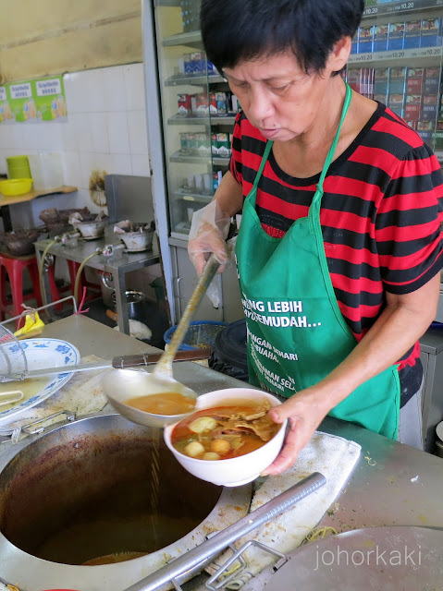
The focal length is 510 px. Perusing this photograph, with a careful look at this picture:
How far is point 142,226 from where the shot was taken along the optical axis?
352 cm

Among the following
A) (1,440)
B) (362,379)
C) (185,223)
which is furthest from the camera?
(185,223)

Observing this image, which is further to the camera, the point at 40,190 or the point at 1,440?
the point at 40,190

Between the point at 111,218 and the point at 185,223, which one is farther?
the point at 111,218

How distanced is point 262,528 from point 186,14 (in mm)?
3024

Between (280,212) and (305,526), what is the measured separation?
66 cm

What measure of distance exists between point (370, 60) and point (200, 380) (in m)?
1.88

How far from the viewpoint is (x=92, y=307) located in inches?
163

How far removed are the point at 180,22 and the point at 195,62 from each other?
258 mm

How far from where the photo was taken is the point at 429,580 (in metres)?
0.72

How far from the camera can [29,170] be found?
4.84 meters

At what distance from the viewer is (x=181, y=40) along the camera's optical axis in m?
2.95

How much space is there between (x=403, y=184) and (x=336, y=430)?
20.8 inches

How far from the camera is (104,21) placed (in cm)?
370

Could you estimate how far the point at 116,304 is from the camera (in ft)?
10.6

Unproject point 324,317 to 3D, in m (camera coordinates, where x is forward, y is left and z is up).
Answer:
(1.10, -0.22, -0.05)

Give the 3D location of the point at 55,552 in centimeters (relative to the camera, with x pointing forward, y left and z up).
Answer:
(126, 41, -63)

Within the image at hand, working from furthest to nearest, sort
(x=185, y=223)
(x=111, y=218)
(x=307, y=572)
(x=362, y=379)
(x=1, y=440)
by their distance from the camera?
(x=111, y=218)
(x=185, y=223)
(x=1, y=440)
(x=362, y=379)
(x=307, y=572)

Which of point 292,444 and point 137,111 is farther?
point 137,111

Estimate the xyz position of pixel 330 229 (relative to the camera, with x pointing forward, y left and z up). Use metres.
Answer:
(1.04, -0.22, 0.13)

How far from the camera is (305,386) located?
1.21 m

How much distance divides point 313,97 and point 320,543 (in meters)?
0.74

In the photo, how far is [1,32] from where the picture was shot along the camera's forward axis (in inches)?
187
